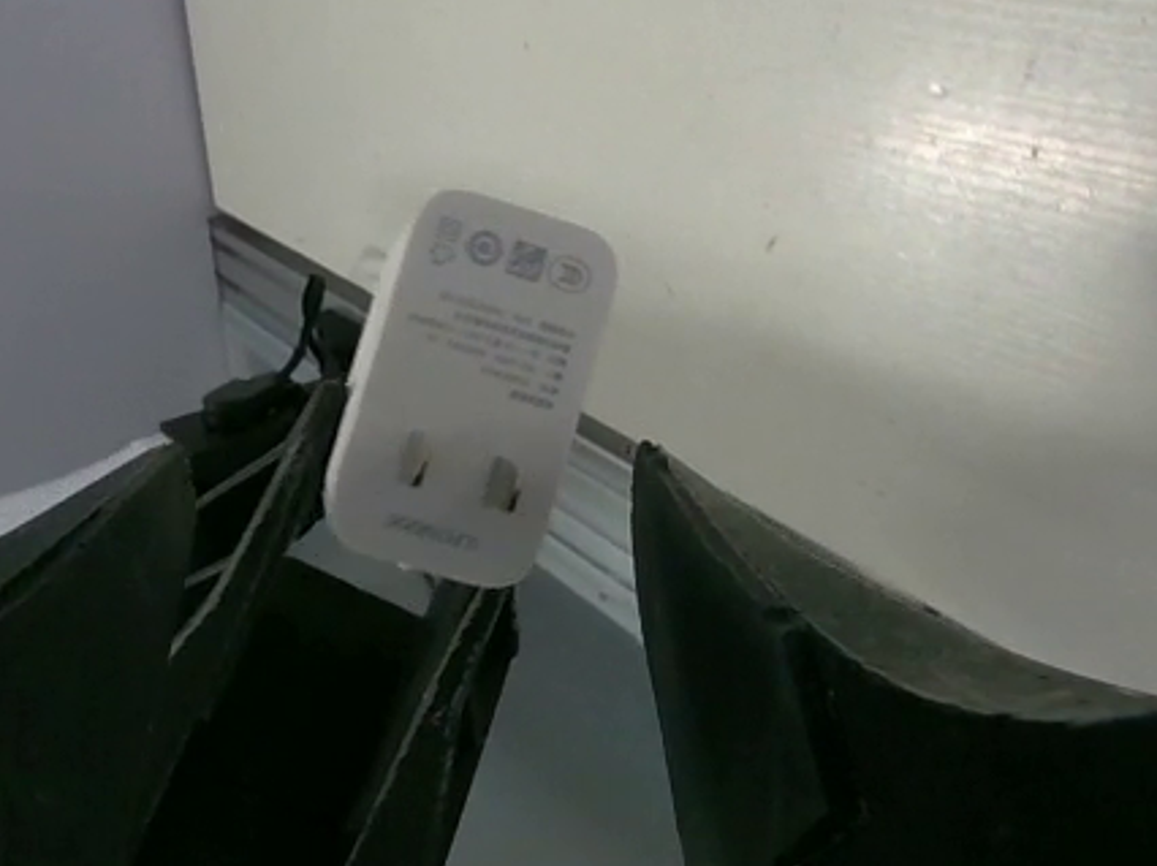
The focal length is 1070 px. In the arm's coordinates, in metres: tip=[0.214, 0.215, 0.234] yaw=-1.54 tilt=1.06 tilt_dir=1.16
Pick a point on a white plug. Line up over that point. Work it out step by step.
White plug: at (492, 299)
Where the gripper would land: (438, 455)
Error right in the picture ≈ -0.006 m, ignoring height (the point only appears right of the landing spot because of the viewpoint)
Error up in the picture ≈ 0.018 m
Picture right, in the arm's axes = (cos(yaw), sin(yaw)) = (cos(-1.54), sin(-1.54)) = (0.031, -1.000)
Picture up, in the arm's axes = (-sin(yaw), cos(yaw)) = (1.000, 0.031)
Move = error right * picture right + error up * picture up = -0.006 * (0.031, -1.000) + 0.018 * (1.000, 0.031) = (0.018, 0.007) m
Goal = tip + move = (0.214, 0.215) + (0.018, 0.007) = (0.232, 0.222) m
Distance to move = sqrt(0.018^2 + 0.007^2) = 0.019 m
Already lined up (within 0.02 m)? 0.019 < 0.02, so yes
